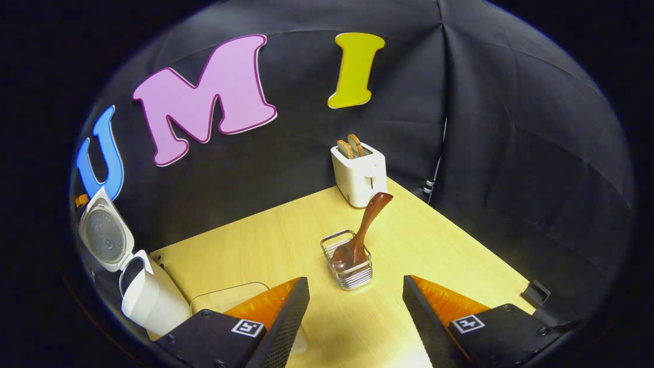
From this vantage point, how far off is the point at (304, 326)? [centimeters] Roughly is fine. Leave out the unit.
26
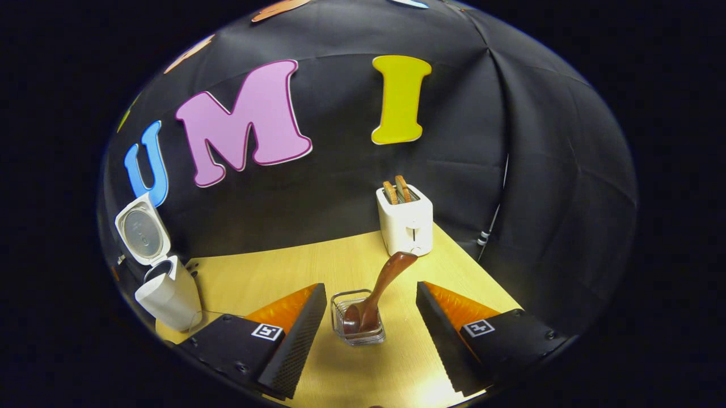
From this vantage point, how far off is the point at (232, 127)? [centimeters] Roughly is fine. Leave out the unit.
30
